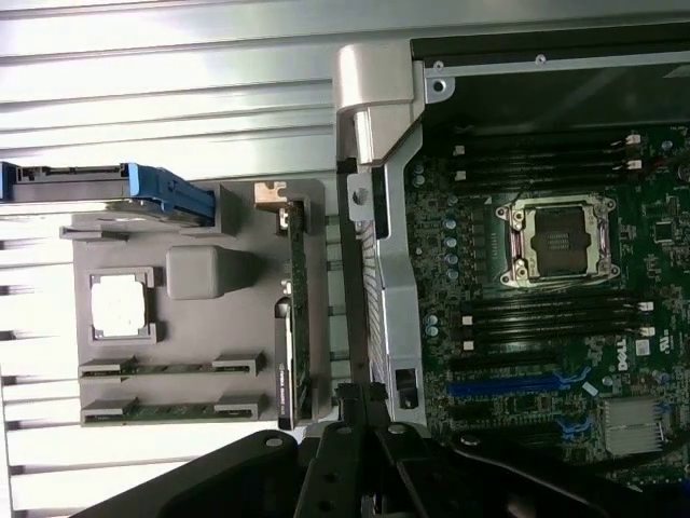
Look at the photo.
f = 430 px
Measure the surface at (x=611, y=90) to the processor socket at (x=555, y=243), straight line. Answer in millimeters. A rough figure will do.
125
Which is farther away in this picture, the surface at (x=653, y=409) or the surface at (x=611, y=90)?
surface at (x=653, y=409)
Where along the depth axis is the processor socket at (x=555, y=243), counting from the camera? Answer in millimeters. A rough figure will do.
352
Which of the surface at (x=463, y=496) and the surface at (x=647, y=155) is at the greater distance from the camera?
surface at (x=647, y=155)
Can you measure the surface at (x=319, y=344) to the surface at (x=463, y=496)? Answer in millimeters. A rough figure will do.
293
